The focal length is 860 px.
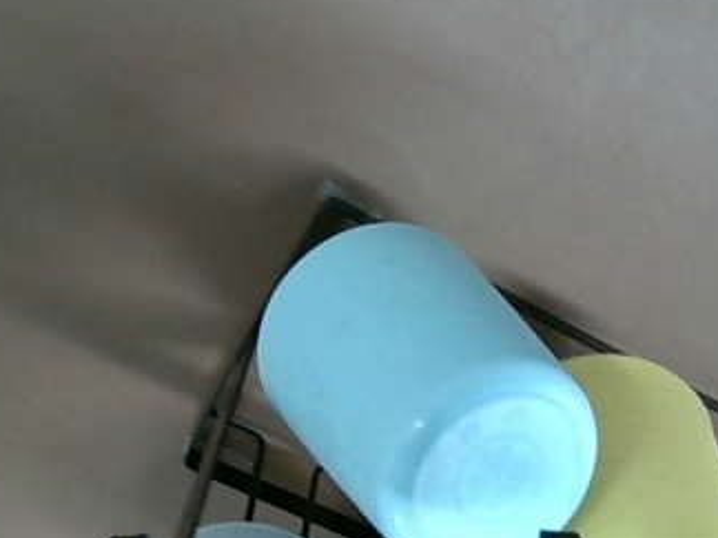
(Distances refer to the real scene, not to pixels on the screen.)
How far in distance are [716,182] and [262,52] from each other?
7.36 inches

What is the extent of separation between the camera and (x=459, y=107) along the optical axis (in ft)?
1.078

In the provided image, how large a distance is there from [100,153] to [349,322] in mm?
158

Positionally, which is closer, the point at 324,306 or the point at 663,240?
the point at 324,306

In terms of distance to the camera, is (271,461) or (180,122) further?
(271,461)

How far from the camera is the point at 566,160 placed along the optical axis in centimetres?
33.5

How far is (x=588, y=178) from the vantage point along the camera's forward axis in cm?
33.8

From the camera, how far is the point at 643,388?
257 mm

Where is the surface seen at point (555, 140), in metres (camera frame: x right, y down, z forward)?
(0.077, -0.051, 0.333)

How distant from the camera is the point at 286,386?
0.241m

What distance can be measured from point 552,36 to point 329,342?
163mm

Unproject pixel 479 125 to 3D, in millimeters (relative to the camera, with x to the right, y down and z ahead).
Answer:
(47, -56, 331)

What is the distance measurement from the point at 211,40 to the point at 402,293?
0.484ft

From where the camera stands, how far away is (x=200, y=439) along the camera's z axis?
37.7cm

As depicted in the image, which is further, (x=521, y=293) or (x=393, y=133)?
(x=521, y=293)

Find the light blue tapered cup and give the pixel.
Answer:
(422, 399)

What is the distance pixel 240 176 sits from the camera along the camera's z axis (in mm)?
339

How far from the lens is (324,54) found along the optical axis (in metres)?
0.323
